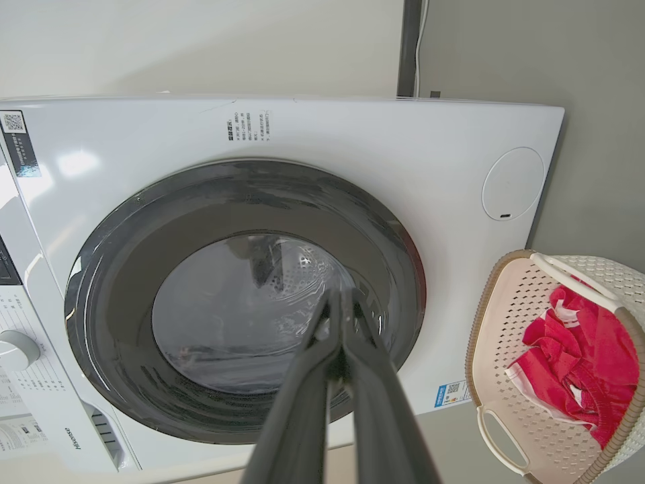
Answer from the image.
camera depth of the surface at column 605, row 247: 42.1 centimeters
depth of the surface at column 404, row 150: 42.7 centimeters
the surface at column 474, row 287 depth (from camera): 54.4 centimeters
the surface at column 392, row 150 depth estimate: 42.5 centimeters
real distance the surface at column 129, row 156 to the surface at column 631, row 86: 57.7 centimeters
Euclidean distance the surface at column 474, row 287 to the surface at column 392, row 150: 27.9 centimeters
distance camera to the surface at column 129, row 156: 37.8 centimeters
